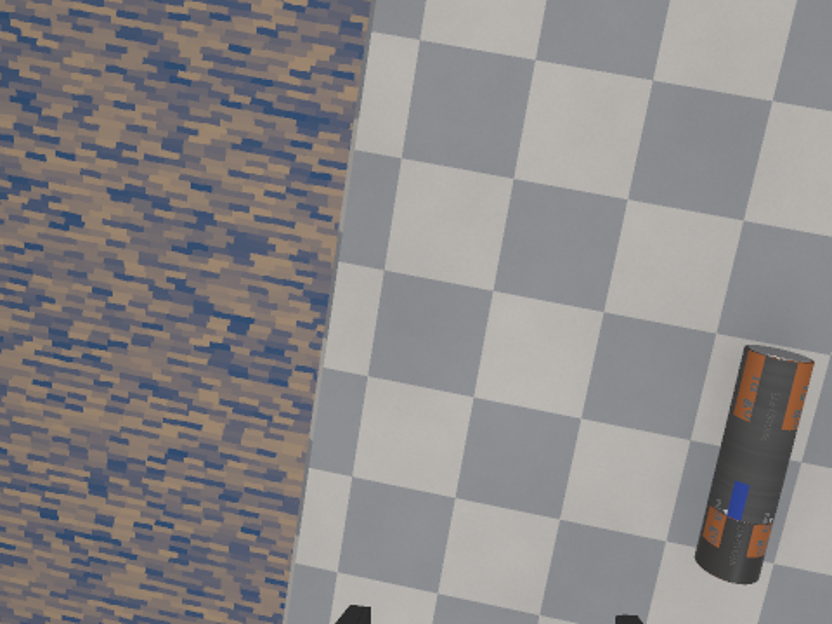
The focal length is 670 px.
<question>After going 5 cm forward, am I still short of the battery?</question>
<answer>No</answer>
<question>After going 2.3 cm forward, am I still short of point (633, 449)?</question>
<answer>Yes</answer>
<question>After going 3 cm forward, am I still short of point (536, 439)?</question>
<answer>Yes</answer>
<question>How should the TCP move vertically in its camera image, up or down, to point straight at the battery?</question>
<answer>up</answer>
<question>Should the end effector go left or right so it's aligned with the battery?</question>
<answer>right</answer>
